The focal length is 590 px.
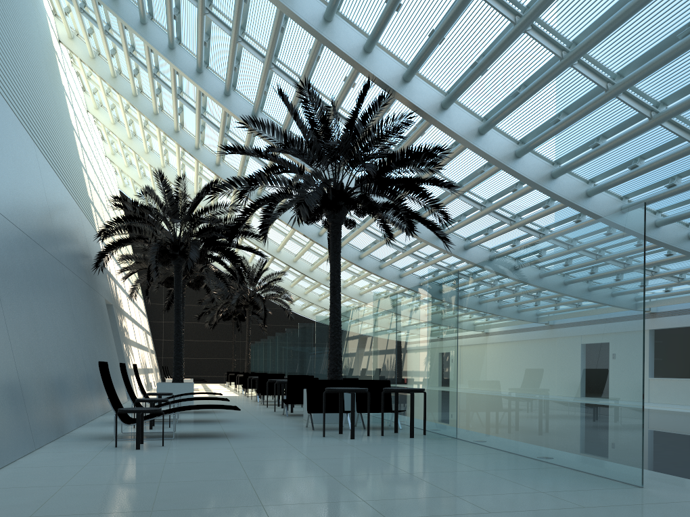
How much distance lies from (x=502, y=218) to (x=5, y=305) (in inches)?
496

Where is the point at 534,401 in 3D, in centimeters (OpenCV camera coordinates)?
(230, 171, 696)

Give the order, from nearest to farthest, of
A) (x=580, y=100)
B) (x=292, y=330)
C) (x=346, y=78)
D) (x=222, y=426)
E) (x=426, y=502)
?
(x=426, y=502), (x=222, y=426), (x=580, y=100), (x=346, y=78), (x=292, y=330)

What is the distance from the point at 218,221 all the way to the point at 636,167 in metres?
9.84

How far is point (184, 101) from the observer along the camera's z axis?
2117 cm

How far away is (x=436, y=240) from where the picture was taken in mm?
19194

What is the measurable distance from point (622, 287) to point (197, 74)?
599 inches

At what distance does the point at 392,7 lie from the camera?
446 inches

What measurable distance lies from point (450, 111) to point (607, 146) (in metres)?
3.22

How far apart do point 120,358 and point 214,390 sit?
7.96 m

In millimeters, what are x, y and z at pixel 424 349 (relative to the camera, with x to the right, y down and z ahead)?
(1423, 1619, 10444)

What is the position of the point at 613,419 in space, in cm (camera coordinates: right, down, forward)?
(265, 157, 563)

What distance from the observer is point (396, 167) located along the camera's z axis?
1192cm

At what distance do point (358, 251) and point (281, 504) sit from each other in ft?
67.8

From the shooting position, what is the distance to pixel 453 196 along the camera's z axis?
16.2m

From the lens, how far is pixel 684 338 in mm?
23297

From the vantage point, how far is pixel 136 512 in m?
4.06

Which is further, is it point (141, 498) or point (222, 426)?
point (222, 426)

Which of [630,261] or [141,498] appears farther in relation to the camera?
[630,261]

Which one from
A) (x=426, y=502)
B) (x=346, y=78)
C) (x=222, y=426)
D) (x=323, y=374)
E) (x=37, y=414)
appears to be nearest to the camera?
(x=426, y=502)

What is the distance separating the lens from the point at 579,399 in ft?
20.2

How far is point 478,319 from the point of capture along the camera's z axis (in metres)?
8.57

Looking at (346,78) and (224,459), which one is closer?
(224,459)
